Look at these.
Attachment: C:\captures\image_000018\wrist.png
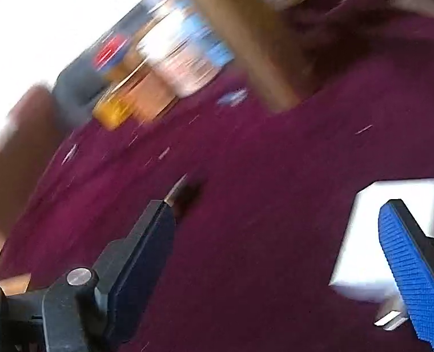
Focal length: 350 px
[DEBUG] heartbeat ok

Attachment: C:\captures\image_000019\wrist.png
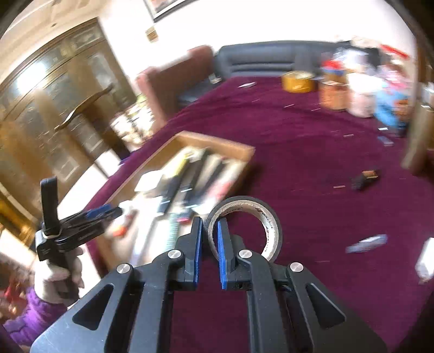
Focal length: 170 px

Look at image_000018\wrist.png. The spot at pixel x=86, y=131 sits 80.3 centimeters from the camera.
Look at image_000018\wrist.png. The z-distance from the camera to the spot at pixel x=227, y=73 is 46.9 centimeters.
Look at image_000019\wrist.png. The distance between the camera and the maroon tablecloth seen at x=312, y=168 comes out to 24.6 centimeters.
